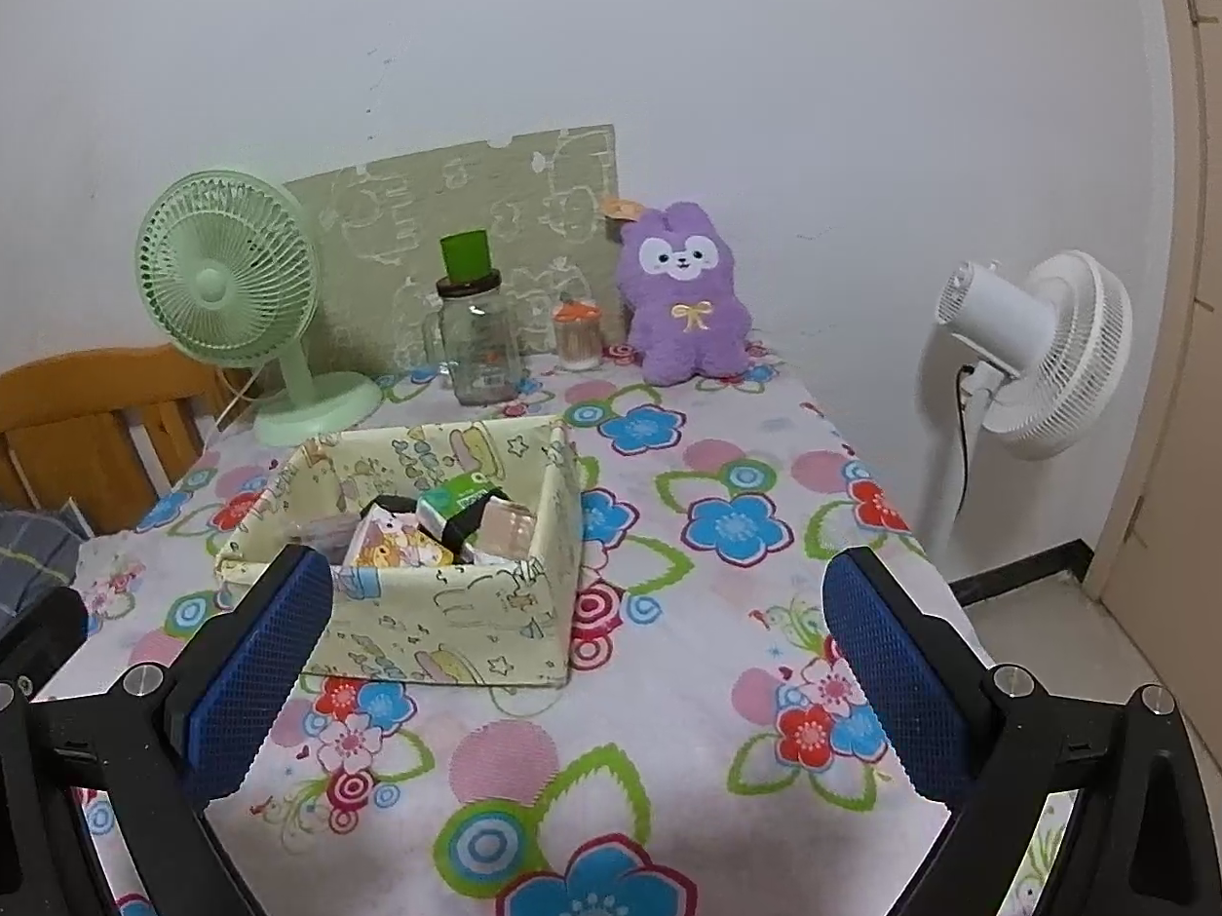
To place the purple plush bunny at the white fan at pixel (x=1054, y=340), the robot would have to move it horizontally to the right in the image.
In this picture, the green desk fan at pixel (x=226, y=251) is positioned, with respect to the purple plush bunny, to the left.
